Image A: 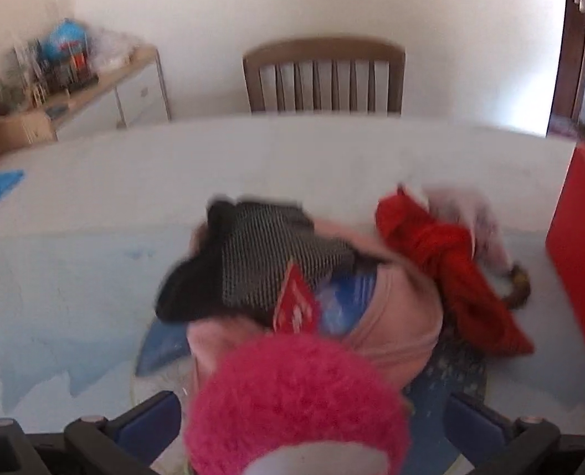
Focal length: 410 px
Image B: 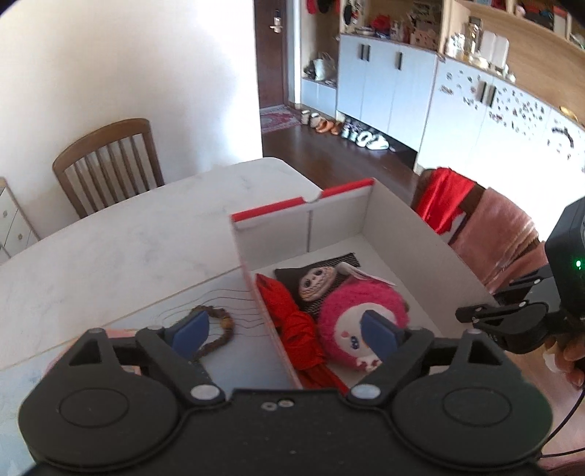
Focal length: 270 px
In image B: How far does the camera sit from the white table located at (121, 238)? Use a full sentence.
The z-distance from the camera to the white table located at (121, 238) is 427 millimetres.

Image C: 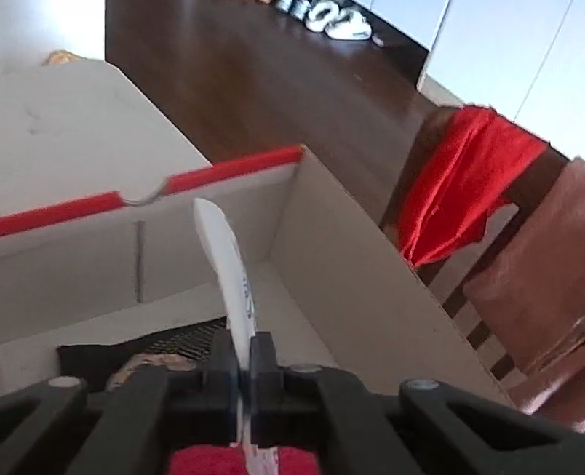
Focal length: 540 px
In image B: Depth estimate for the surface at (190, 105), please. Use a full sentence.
The depth of the surface at (190, 105) is 1028 millimetres.

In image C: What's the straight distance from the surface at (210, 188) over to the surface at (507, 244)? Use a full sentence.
distance from the surface at (210, 188) to the surface at (507, 244) is roughly 396 millimetres

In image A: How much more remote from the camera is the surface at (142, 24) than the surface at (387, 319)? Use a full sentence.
Along the viewing axis, the surface at (142, 24) lies beyond the surface at (387, 319) by 960 millimetres.

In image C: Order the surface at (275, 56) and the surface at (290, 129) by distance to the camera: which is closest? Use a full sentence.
Between the surface at (275, 56) and the surface at (290, 129), the one closer to the camera is the surface at (290, 129).

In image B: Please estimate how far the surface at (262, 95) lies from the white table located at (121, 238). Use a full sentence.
A straight line from the surface at (262, 95) to the white table located at (121, 238) would be 2909 millimetres long.

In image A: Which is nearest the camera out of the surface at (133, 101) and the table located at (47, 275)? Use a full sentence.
Weighing the surface at (133, 101) against the table located at (47, 275) for camera distance, the nearer is the table located at (47, 275).

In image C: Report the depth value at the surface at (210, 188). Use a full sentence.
Seen from the camera, the surface at (210, 188) lies at a depth of 286 millimetres.

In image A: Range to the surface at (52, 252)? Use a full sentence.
The surface at (52, 252) lies at roughly 412 millimetres from the camera.

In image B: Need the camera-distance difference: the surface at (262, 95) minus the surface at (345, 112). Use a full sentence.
The depth of the surface at (262, 95) exceeds that of the surface at (345, 112) by 425 millimetres.

